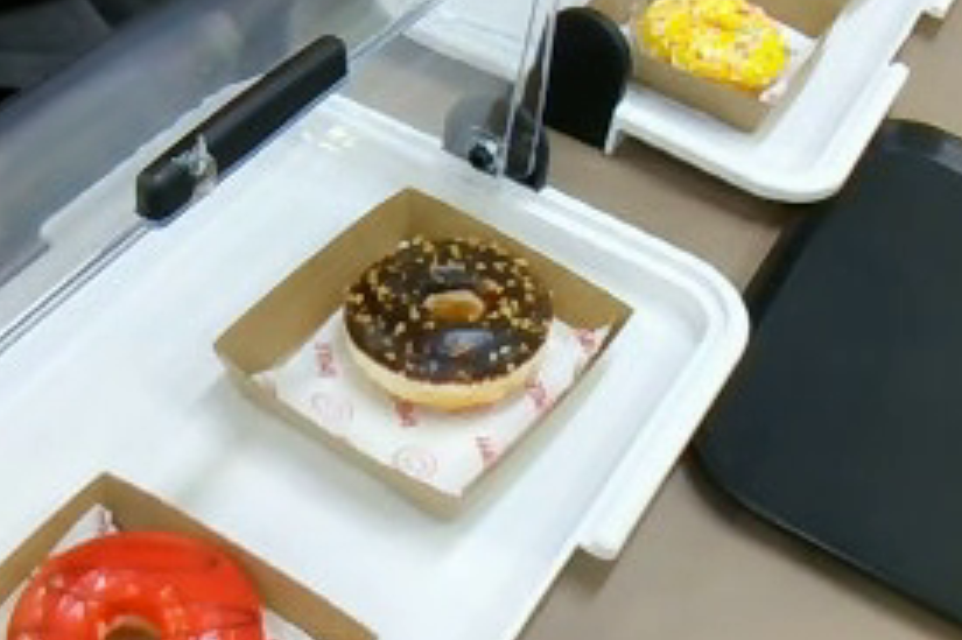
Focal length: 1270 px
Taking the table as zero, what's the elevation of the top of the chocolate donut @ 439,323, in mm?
36 millimetres
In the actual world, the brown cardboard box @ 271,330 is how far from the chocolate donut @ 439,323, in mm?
74 millimetres
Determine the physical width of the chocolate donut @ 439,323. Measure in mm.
90 millimetres
